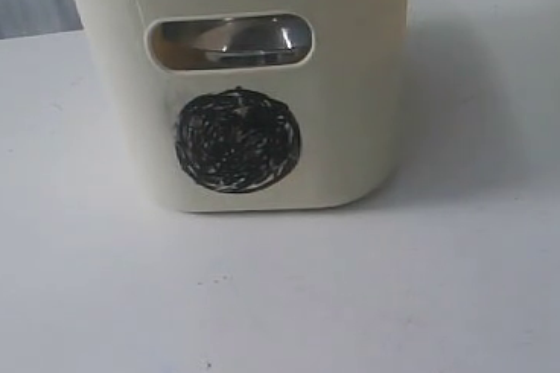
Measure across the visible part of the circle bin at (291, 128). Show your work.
Real size ≈ 15.4 cm
Edges: (102, 76), (400, 76)
Size in pixels = 400 − 102 = 298 px
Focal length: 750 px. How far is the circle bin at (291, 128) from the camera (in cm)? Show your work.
Distance = focal length × real size ÷ size in pixels = 750 × 15.4 ÷ 298 = 38.8 cm
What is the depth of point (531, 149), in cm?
45.1
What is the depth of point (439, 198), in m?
0.423
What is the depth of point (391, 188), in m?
0.436
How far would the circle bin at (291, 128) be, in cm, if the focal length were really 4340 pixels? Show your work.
Distance = focal length × real size ÷ size in pixels = 4340 × 15.4 ÷ 298 = 224.3 cm
